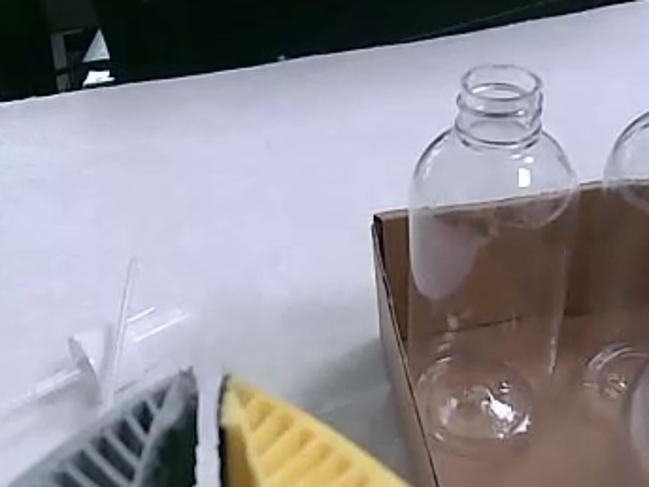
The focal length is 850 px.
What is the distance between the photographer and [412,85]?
444 mm

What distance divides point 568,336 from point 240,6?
460 mm

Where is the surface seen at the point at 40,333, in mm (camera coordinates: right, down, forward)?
(-108, 34, 319)

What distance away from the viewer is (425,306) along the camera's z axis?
249 millimetres

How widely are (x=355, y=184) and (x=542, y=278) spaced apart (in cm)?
15.4

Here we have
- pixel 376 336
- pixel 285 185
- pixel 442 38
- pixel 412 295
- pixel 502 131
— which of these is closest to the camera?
pixel 502 131

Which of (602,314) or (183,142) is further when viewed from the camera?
(183,142)

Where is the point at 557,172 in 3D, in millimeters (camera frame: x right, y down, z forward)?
(59, -18, 219)

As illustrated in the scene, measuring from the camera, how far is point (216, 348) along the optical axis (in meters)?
0.307

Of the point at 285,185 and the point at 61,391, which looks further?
the point at 285,185

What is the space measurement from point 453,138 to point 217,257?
0.509 feet

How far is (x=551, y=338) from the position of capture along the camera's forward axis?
26.9 centimetres

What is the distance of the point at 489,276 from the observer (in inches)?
9.02

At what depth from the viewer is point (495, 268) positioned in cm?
22.7

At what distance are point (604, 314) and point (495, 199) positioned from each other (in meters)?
0.095

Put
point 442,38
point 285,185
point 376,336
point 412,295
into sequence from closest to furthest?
1. point 412,295
2. point 376,336
3. point 285,185
4. point 442,38

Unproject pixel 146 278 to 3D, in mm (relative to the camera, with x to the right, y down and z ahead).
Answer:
(-72, 14, 340)

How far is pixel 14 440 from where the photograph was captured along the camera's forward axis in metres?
0.281

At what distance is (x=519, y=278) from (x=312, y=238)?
0.133m

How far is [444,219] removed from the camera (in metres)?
0.219

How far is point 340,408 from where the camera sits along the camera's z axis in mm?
282

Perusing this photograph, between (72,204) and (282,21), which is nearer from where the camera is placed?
(72,204)

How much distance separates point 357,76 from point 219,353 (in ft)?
0.676
